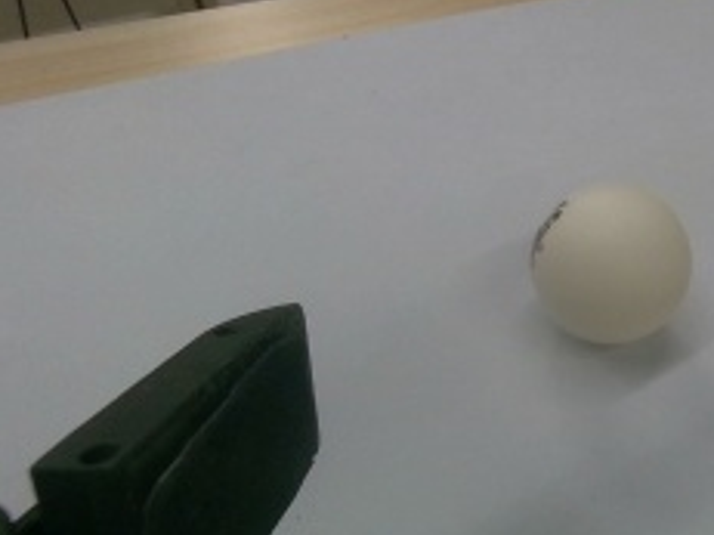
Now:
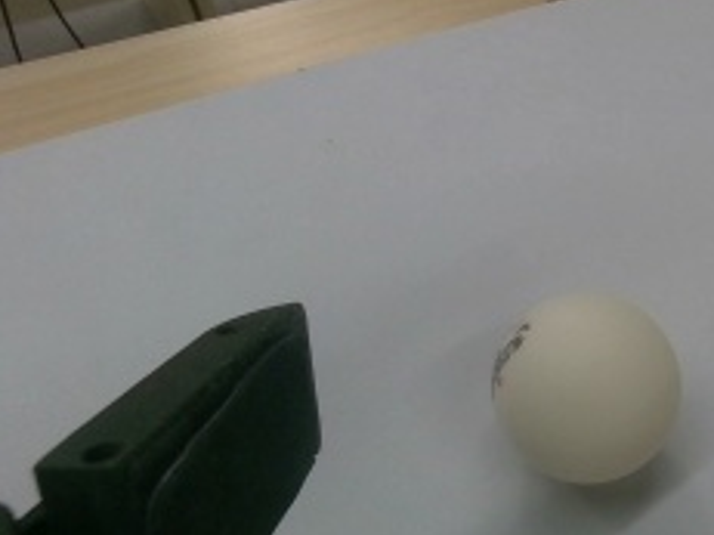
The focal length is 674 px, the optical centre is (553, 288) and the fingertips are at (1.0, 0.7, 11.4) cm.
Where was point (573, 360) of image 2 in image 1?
[607, 232]
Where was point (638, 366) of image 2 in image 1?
[660, 244]
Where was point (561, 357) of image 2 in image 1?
[597, 228]
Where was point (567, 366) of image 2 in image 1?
[602, 236]
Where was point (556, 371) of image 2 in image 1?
[592, 239]
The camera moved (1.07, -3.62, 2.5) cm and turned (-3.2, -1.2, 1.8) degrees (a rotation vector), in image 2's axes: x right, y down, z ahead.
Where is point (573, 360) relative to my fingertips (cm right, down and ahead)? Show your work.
In image 1: (607, 232)
Lens distortion: small
Corrected for the turn = (607, 232) rotated by (3.2, 1.2, -1.8) degrees = (619, 192)
Shift in y = 192 − 360 = -168 px
Pixels from centre = 192 − 288 = -96 px
Depth = (focal length × move down − pixels from centre × move ahead) ÷ shift = (674 × (-3.62) − (-96) × 2.5) ÷ (-168) = (-2439.88 − (-240)) ÷ (-168) = -2199.88 ÷ (-168) = 13.1 cm
Right of the camera = (x − centre x) × depth ÷ focal length = (573 − 553) × 13.1 ÷ 674 = 0.4 cm
Down from the camera = (y − centre y) × depth ÷ focal length = (360 − 288) × 13.1 ÷ 674 = 1.4 cm
Offset = (right, down, depth) − fingertips = (0.4, 1.4, 13.1) − (1.0, 0.7, 11.4) = (-0.6, 0.7, 1.7) cm
Between the fingers? maybe
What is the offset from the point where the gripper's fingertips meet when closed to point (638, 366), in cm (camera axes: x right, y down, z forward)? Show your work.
In image 1: (660, 244)
Lens distortion: small
Corrected for the turn = (660, 244) rotated by (3.2, 1.2, -1.8) degrees = (673, 202)
Shift in y = 202 − 366 = -164 px
Pixels from centre = 202 − 288 = -86 px
Depth = (focal length × move down − pixels from centre × move ahead) ÷ shift = (674 × (-3.62) − (-86) × 2.5) ÷ (-164) = (-2439.88 − (-215)) ÷ (-164) = -2224.88 ÷ (-164) = 13.6 cm
Right of the camera = (x − centre x) × depth ÷ focal length = (638 − 553) × 13.6 ÷ 674 = 1.7 cm
Down from the camera = (y − centre y) × depth ÷ focal length = (366 − 288) × 13.6 ÷ 674 = 1.6 cm
Offset = (right, down, depth) − fingertips = (1.7, 1.6, 13.6) − (1.0, 0.7, 11.4) = (0.7, 0.9, 2.2) cm
Between the fingers? no
